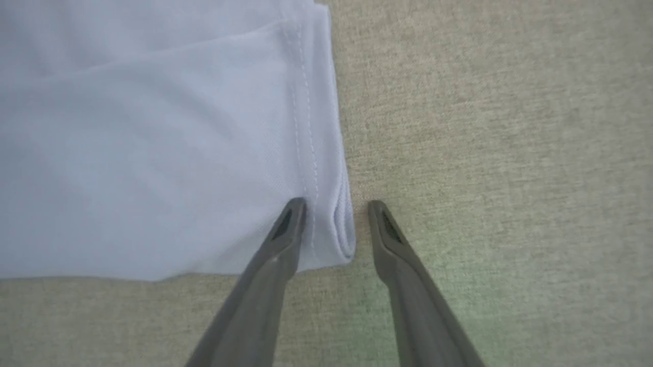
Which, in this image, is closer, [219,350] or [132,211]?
[219,350]

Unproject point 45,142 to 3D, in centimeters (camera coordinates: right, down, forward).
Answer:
(-13.8, -1.9, 11.6)

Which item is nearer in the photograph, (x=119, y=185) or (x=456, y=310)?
(x=456, y=310)

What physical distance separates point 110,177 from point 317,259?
0.10 m

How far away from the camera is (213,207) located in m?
0.11

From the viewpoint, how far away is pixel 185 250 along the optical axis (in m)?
0.11

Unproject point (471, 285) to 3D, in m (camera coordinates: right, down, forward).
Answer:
(0.053, 0.038, 0.091)

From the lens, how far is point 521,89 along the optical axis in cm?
9.4

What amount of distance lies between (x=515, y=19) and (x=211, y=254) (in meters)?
0.16

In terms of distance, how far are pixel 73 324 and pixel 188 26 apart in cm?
14.8

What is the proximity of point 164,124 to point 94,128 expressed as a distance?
1.44 inches

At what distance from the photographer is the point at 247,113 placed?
10.8cm

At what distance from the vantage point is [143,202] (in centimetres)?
11.1

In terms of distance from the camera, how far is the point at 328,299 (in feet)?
0.31

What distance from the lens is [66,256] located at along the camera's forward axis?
11.0 cm

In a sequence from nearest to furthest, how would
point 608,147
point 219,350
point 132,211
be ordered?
1. point 219,350
2. point 608,147
3. point 132,211

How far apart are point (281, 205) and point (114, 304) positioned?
3.45 inches

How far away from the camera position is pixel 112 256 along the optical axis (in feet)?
0.36

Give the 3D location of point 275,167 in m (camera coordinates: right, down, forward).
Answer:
(-0.021, -0.006, 0.106)

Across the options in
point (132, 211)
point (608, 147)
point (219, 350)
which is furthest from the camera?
point (132, 211)

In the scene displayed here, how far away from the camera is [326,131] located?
0.10 metres

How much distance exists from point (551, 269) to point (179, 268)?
0.15 meters

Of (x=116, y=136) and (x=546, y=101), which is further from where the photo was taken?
(x=116, y=136)
